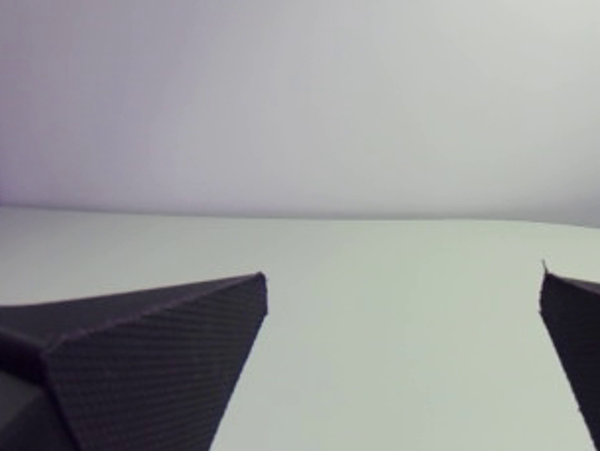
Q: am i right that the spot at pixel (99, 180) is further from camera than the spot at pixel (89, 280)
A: Yes
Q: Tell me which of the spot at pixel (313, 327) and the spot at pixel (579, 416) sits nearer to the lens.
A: The spot at pixel (579, 416)
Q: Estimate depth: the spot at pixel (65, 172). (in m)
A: About 0.911 m
